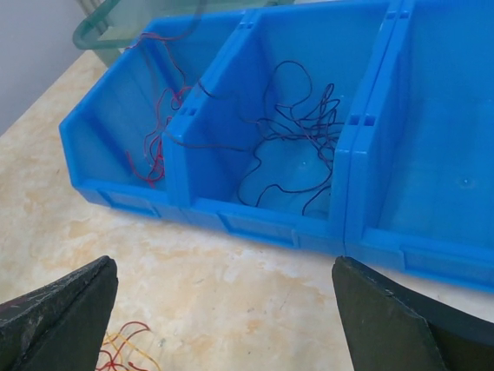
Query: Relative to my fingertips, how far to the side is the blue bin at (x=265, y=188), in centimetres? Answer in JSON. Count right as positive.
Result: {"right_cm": 3.5}
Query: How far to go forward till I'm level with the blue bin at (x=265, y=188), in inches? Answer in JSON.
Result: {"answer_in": 7.6}
